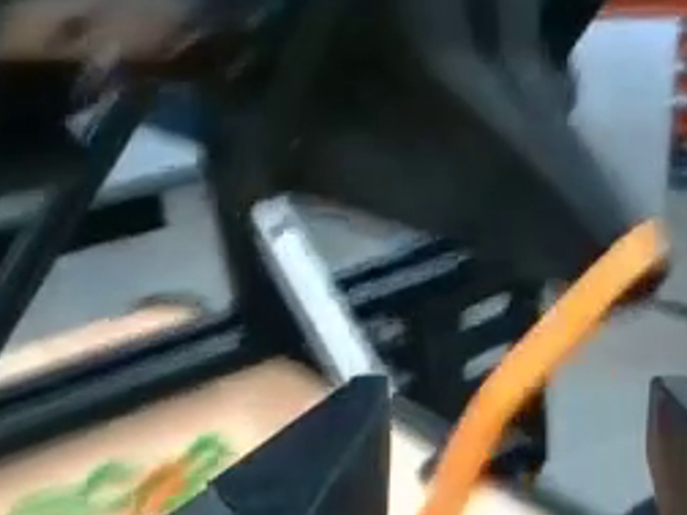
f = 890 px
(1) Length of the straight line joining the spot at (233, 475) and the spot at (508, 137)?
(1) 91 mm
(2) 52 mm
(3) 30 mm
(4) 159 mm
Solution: (1)
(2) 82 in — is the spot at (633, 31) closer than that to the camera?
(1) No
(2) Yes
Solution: (1)
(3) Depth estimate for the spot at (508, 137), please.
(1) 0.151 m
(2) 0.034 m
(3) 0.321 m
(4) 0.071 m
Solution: (1)
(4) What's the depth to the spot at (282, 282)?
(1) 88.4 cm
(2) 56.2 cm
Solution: (2)
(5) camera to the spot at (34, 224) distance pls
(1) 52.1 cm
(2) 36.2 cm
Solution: (1)
